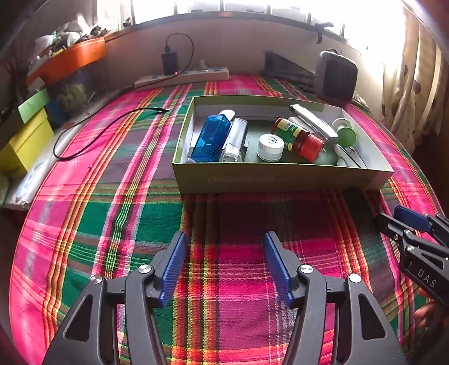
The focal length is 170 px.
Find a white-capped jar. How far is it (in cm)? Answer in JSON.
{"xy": [270, 147], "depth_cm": 16.2}
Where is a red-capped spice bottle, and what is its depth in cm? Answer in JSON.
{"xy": [299, 137], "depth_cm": 16.3}
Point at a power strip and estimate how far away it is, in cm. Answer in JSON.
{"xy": [182, 78], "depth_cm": 36.7}
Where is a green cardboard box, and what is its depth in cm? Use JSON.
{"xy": [280, 175], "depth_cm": 13.3}
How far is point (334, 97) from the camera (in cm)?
31.7
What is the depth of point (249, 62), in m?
0.428
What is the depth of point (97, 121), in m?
0.269
